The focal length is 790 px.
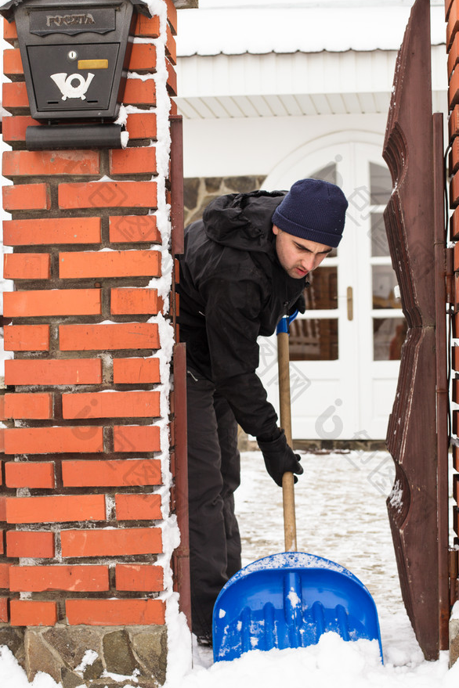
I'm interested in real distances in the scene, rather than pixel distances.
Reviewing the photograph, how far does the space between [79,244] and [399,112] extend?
1.07 m

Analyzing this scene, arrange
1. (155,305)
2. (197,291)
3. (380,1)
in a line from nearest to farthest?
(155,305)
(197,291)
(380,1)

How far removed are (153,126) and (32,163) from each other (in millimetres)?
375

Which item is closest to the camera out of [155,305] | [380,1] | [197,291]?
[155,305]

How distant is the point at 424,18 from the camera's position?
7.83 ft

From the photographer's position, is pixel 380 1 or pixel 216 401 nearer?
pixel 216 401

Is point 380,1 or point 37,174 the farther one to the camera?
point 380,1

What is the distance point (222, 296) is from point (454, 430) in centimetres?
85

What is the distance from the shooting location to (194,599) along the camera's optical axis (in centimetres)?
289

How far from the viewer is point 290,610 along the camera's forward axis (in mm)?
2507

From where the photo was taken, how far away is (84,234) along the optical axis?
234 cm

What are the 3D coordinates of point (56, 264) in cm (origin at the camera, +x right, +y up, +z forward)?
(-52, 24, 237)

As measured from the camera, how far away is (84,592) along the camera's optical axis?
2377 mm

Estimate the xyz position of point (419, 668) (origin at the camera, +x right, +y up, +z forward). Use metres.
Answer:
(0.58, -1.00, 2.44)

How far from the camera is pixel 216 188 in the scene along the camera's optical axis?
21.9 feet

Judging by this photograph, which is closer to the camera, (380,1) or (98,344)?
(98,344)

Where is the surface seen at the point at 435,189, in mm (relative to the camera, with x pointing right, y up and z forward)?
(630, 473, 2414)

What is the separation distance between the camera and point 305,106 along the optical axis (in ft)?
21.0

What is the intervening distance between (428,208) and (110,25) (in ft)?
3.59

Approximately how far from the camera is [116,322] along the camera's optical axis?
2367 mm

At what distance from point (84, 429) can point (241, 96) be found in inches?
170

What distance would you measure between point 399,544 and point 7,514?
4.13 ft

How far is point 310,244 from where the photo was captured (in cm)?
257
